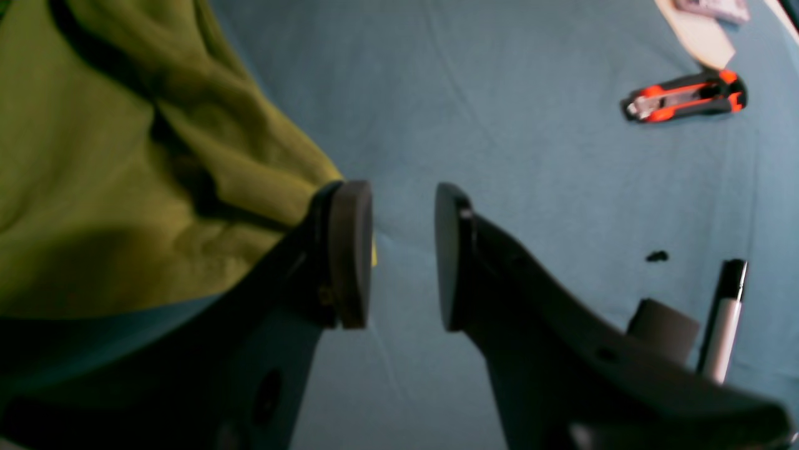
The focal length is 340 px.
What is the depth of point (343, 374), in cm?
20.1
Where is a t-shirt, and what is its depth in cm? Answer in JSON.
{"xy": [93, 187], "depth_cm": 15.4}
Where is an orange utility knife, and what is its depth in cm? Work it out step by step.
Location: (686, 100)
Edges: (680, 77), (686, 116)
Size in the image = √((686 − 680)² + (116 − 77)²) = 39 px
Real size ≈ 3.6 cm
Distance = focal length × real size / size in the image = 340 × 3.6 / 39 = 31.4 cm
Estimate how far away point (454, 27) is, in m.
0.246
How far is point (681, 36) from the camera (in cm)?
33.0
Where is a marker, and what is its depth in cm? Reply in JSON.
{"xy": [724, 319], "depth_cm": 30.0}
